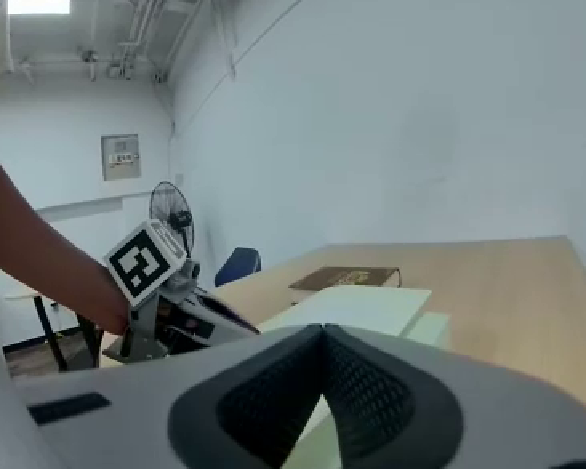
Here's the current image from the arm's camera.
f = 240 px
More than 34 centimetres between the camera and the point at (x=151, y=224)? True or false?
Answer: False.
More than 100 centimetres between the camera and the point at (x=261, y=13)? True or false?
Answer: True.
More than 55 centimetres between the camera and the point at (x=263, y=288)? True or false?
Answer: True.
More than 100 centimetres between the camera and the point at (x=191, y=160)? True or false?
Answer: True.
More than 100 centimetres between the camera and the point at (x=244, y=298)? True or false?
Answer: False.
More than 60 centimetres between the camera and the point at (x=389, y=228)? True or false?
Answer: True.
